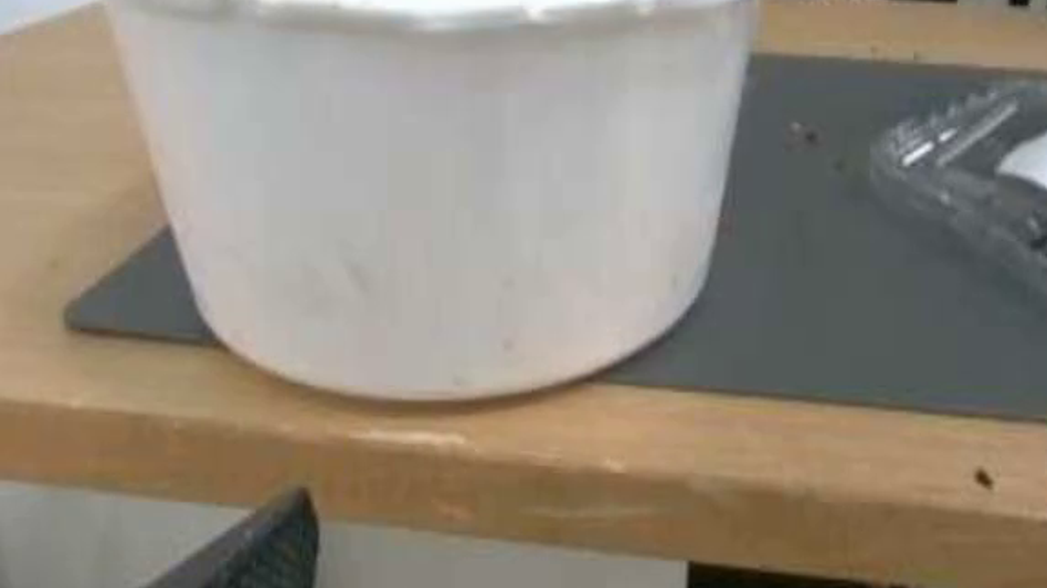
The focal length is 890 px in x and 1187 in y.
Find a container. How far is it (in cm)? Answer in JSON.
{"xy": [439, 110], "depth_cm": 20.7}
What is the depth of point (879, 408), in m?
0.265
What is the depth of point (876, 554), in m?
0.238
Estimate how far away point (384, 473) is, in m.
0.248
